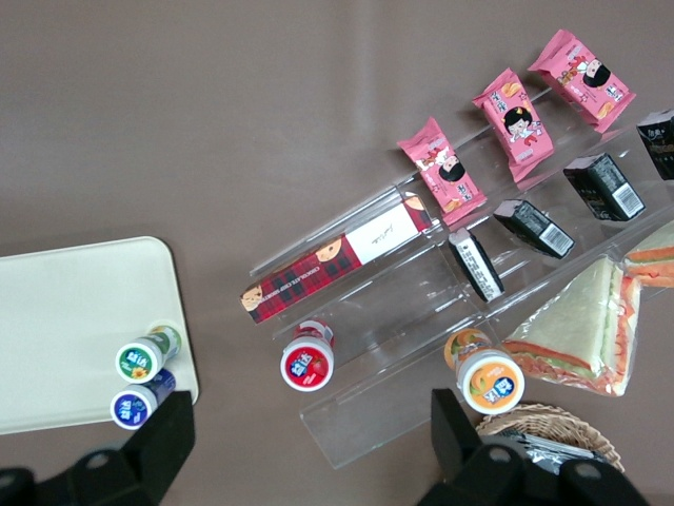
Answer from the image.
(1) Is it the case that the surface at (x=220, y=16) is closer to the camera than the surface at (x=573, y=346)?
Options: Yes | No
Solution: No
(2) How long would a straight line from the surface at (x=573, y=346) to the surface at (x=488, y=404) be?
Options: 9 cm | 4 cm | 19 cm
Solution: 9 cm
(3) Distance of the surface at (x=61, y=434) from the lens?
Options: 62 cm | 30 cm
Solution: 62 cm
